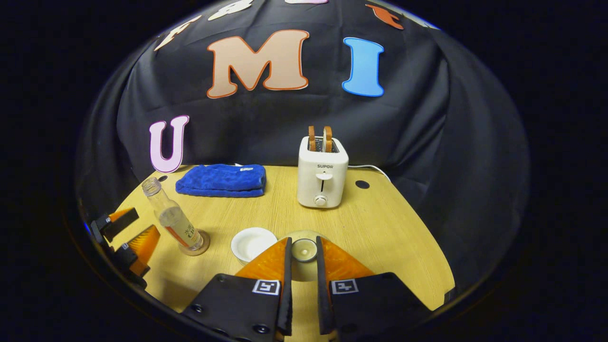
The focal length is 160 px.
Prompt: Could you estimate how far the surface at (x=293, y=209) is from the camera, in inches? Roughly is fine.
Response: 16 inches.

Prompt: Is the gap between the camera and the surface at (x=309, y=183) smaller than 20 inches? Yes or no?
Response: Yes.

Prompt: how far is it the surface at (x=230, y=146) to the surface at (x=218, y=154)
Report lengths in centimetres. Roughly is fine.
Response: 8 centimetres.

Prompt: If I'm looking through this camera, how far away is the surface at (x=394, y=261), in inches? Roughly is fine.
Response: 9 inches.

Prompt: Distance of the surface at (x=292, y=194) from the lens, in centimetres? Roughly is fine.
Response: 48 centimetres.

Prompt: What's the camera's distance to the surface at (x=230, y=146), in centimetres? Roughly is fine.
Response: 60 centimetres.

